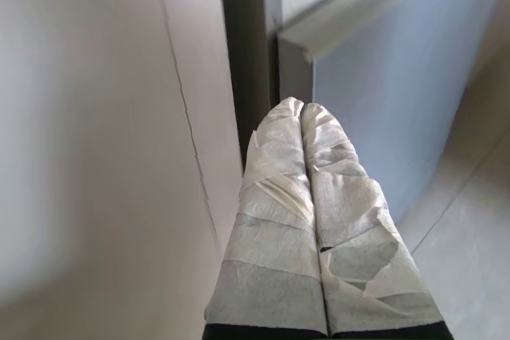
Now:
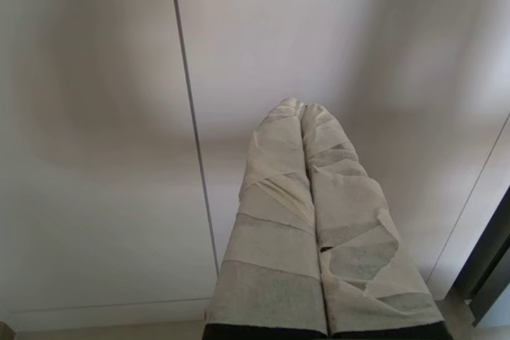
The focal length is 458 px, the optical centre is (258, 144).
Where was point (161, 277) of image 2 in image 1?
out of view
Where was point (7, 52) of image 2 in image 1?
out of view
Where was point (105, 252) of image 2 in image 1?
out of view
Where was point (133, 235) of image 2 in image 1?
out of view
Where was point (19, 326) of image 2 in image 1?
out of view
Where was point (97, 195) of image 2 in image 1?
out of view
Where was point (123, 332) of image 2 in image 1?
out of view
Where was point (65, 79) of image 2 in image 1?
out of view
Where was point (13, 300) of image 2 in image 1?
out of view
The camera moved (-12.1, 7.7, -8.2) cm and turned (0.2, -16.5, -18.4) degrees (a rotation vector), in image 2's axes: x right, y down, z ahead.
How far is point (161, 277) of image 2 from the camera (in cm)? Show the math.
Same point in image 1: out of view, so can't triangulate
Depth by eye ~ 86.8 cm
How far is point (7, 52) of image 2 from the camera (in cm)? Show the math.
Same point in image 1: out of view, so can't triangulate
Depth by eye ~ 49.3 cm
